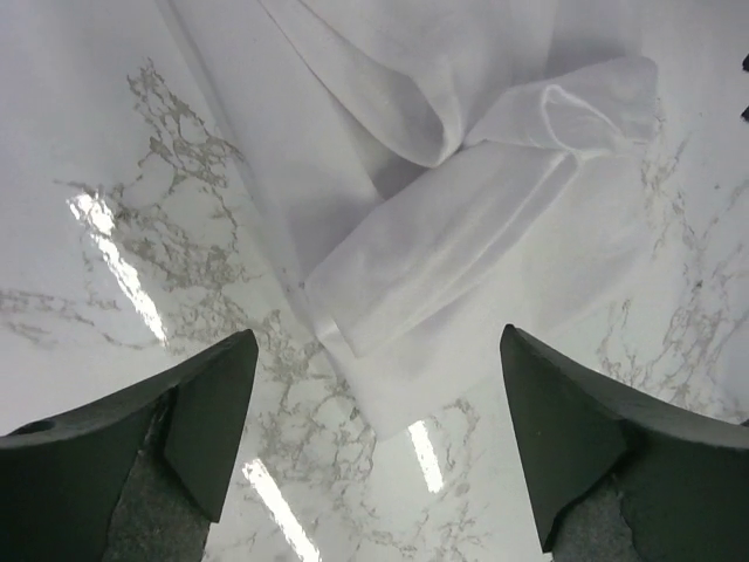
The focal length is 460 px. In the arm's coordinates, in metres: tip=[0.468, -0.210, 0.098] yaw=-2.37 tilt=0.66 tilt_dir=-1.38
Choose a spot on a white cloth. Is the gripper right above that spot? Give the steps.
White cloth: pixel (410, 283)
Where the gripper would land: (333, 293)
Offset right in the image ≈ 0.029 m
Offset up in the image ≈ 0.004 m
Image right, in the arm's axes = (cos(yaw), sin(yaw)) = (cos(-2.37), sin(-2.37)) = (-0.717, -0.697)
Image up, in the arm's axes = (-sin(yaw), cos(yaw)) = (0.697, -0.717)
Move = offset right * image right + offset up * image up = 0.029 * (-0.717, -0.697) + 0.004 * (0.697, -0.717) = (-0.018, -0.023) m
New position = tip + move = (0.468, -0.210) + (-0.018, -0.023) = (0.450, -0.233) m
Distance to move = sqrt((-0.018)^2 + (-0.023)^2) = 0.029 m
Lined up (within 0.02 m)? 0.029 >= 0.02, so no
